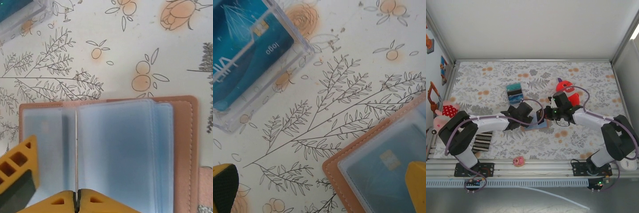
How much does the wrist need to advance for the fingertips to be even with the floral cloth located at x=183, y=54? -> Around 0.060 m.
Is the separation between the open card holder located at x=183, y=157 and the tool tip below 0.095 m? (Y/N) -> Y.
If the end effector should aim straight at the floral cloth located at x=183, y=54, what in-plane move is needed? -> Right 0.062 m, then up 0.054 m.
